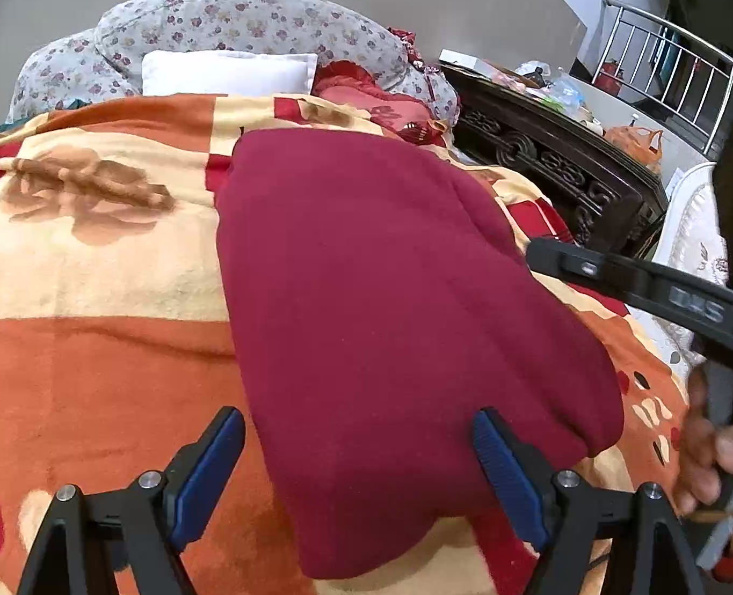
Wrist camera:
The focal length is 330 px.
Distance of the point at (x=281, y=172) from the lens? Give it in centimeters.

About 16.8 cm

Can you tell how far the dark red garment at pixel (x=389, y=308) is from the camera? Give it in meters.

About 0.125 m

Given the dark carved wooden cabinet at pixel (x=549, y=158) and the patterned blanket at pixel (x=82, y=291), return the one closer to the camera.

The patterned blanket

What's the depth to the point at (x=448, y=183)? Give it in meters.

About 0.190 m

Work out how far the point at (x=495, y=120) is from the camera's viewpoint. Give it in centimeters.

About 103.9 cm

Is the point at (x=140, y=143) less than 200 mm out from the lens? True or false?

False

